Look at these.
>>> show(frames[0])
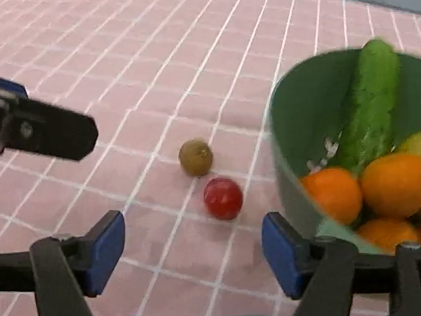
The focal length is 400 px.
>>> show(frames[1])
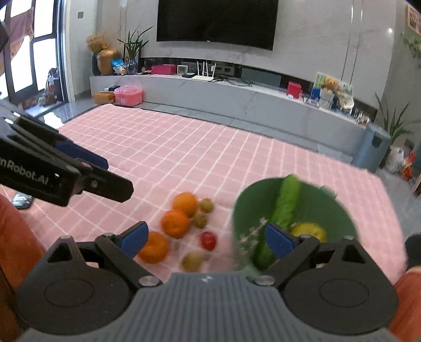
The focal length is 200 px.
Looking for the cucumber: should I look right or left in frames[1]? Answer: Right.
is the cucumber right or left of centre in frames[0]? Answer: Right.
